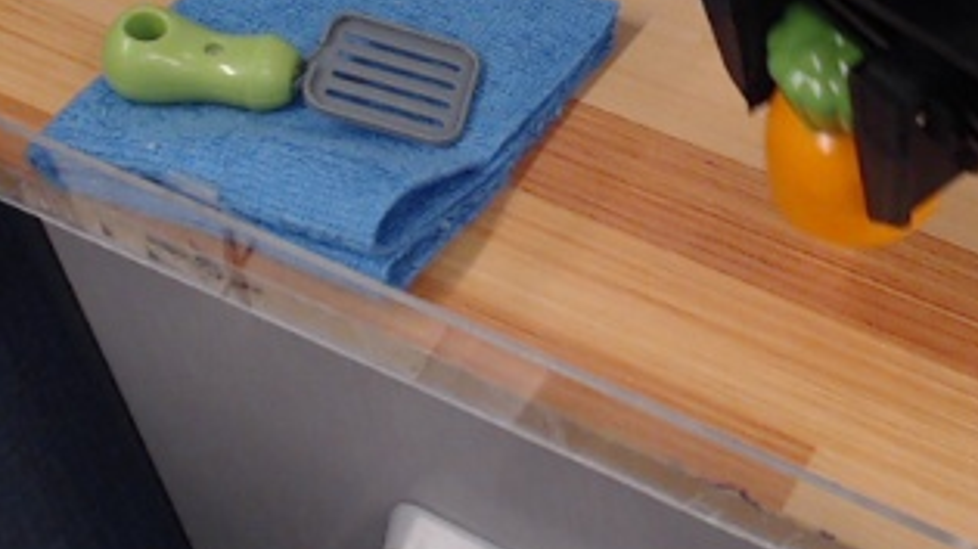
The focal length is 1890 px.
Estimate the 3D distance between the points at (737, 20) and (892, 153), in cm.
4.9
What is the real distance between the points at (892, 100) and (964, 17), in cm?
2.2
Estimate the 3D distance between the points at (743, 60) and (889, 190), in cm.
4.6
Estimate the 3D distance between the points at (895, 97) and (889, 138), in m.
0.014
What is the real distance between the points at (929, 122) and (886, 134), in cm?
1.1
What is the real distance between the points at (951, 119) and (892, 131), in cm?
1.1
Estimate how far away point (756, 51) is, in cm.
38.4
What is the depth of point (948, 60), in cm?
32.5
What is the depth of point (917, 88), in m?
0.326
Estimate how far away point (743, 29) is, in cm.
37.7
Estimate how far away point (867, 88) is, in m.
0.334
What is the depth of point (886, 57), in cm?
33.6
